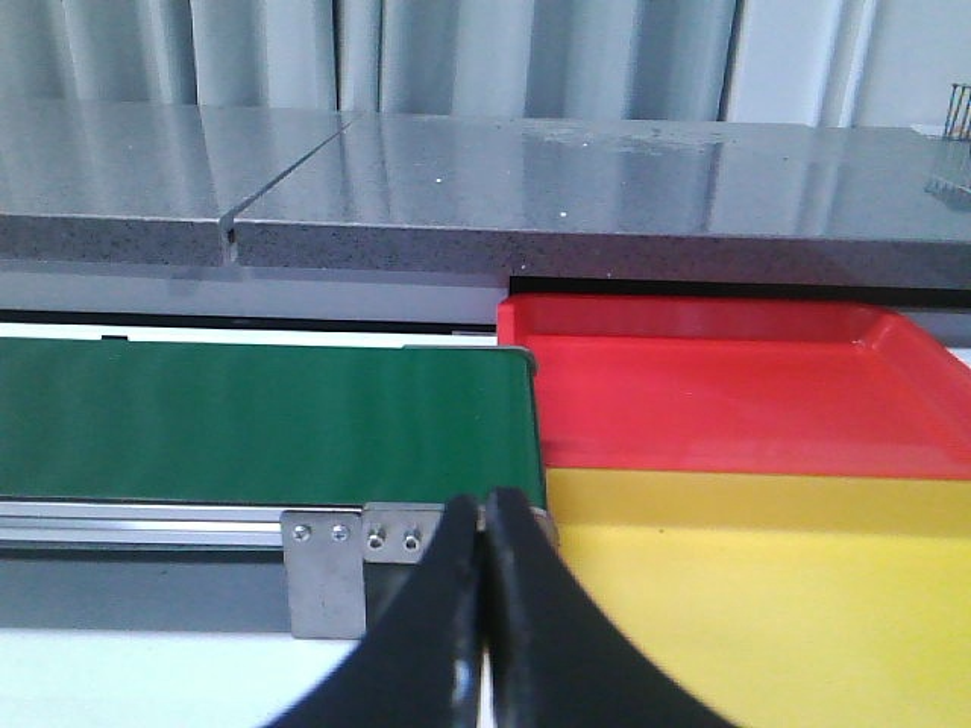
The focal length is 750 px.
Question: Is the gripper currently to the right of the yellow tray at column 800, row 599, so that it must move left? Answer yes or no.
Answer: No

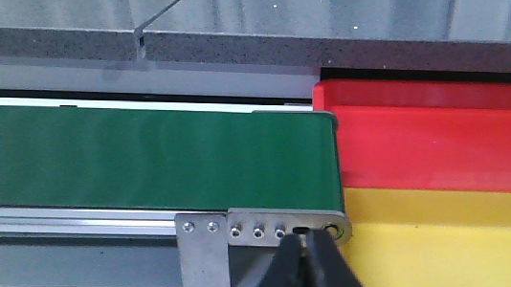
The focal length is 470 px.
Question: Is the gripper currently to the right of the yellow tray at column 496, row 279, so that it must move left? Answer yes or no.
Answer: No

